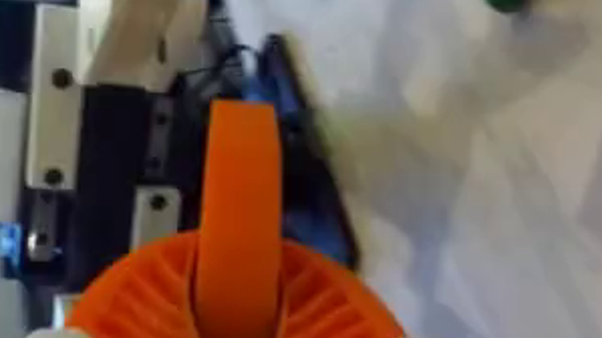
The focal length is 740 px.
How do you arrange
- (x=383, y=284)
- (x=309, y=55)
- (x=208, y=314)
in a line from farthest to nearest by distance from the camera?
1. (x=309, y=55)
2. (x=383, y=284)
3. (x=208, y=314)

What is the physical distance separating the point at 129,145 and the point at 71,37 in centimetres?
4.9

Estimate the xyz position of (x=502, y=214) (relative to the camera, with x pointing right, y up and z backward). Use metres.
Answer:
(0.086, -0.020, -0.331)

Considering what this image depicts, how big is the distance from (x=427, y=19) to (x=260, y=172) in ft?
0.811

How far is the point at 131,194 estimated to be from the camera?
0.305 m

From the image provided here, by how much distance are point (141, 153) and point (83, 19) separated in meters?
0.058

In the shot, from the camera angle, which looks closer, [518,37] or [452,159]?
[518,37]

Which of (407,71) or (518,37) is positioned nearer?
(518,37)

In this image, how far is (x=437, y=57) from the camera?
37.2cm

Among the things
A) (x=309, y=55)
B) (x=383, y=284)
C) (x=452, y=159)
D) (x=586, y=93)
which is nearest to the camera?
(x=586, y=93)

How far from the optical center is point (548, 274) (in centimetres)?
30.5

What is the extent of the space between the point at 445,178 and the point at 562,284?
3.38 inches

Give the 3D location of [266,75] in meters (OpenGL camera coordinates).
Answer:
(-0.026, 0.066, -0.535)

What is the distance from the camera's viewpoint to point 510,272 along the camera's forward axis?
1.067 feet

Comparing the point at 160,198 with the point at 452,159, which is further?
the point at 452,159

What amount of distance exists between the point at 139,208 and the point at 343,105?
190 mm

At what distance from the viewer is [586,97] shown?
289mm

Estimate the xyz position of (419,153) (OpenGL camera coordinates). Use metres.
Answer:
(0.059, 0.007, -0.386)

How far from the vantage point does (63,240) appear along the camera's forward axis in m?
0.308

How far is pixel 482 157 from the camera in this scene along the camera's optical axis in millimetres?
342

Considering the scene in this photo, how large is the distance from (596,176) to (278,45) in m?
0.288

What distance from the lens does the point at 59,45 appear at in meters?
0.292

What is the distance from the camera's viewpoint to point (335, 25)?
0.466 metres
